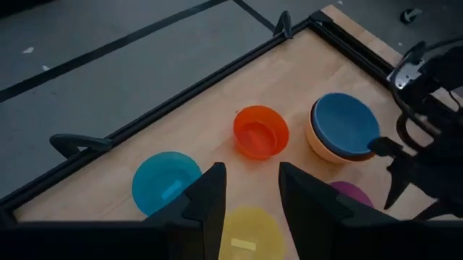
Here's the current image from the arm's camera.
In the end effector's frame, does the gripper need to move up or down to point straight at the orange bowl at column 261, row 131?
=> down
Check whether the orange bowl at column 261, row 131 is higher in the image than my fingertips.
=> Yes.
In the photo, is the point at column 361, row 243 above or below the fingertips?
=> Below.
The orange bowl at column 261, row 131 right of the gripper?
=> Yes.
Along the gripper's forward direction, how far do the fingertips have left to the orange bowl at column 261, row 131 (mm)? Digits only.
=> 410
